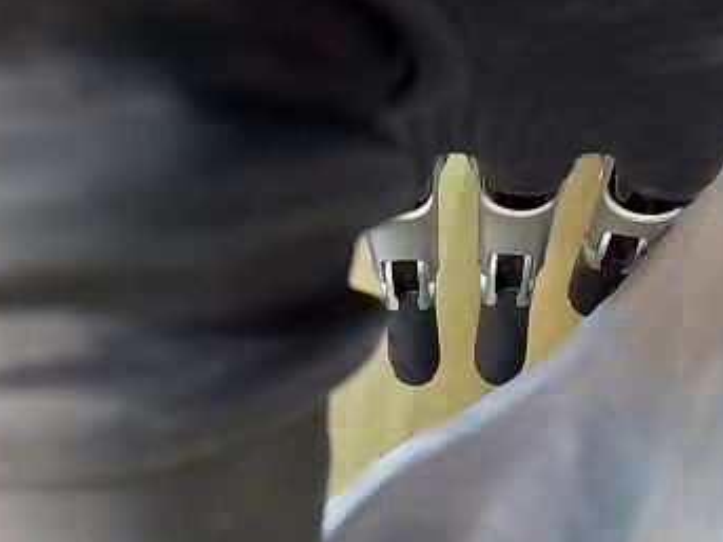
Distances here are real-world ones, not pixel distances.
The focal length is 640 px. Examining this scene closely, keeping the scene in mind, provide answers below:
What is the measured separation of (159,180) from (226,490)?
0.083 ft

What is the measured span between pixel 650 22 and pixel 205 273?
0.045 meters

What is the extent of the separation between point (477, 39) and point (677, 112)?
0.029m

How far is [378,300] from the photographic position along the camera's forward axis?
65mm

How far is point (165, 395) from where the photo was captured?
50 millimetres

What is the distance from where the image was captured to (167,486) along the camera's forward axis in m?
0.052

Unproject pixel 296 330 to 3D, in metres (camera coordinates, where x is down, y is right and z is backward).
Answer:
(0.005, -0.006, -0.056)

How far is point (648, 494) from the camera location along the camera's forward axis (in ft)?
0.437

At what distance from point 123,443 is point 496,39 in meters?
0.046

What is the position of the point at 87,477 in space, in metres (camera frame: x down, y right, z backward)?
(0.016, -0.021, -0.050)

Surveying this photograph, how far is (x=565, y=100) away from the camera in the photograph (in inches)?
2.76

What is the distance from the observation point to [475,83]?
0.066 metres

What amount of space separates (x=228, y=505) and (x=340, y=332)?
0.059ft

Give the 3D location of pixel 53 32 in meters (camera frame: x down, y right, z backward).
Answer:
(-0.013, -0.017, -0.043)

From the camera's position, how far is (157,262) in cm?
4.9

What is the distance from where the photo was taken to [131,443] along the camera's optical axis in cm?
5.0

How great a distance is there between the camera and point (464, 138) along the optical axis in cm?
7.7

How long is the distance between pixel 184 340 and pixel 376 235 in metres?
0.069
